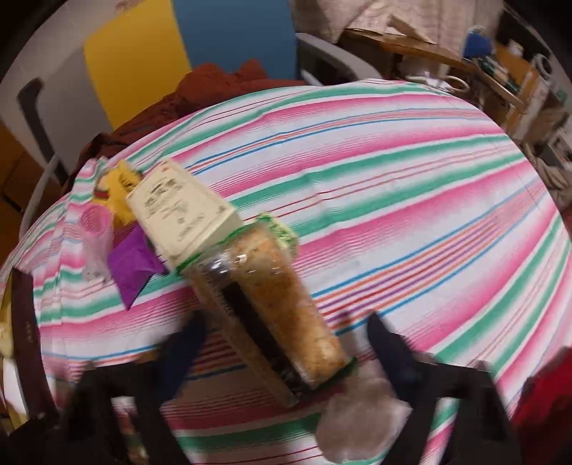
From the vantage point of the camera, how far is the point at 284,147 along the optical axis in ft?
0.67

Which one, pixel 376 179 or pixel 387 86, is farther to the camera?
pixel 387 86

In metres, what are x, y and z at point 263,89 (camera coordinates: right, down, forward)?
(-0.032, -0.235, 0.258)

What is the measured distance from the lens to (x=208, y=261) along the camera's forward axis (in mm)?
104

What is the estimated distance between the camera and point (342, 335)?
13.3 cm

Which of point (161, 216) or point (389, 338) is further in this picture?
point (161, 216)

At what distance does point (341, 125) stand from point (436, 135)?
131 millimetres

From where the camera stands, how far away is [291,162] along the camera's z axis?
0.20 m

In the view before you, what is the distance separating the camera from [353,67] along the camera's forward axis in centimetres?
32.9

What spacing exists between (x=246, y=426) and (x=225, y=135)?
27.6 centimetres

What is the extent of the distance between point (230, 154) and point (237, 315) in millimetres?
172

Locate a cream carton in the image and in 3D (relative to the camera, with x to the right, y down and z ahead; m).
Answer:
[182, 215], at (-0.064, -0.022, 0.126)

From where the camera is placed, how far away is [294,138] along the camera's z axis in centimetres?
20.7

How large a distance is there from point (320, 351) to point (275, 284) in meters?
0.04

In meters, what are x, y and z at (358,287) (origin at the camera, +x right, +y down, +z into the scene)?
(0.050, 0.026, 0.144)

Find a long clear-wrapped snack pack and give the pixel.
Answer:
(272, 308)

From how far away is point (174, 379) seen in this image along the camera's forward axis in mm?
66

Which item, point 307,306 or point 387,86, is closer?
point 307,306

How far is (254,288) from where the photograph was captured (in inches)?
4.17
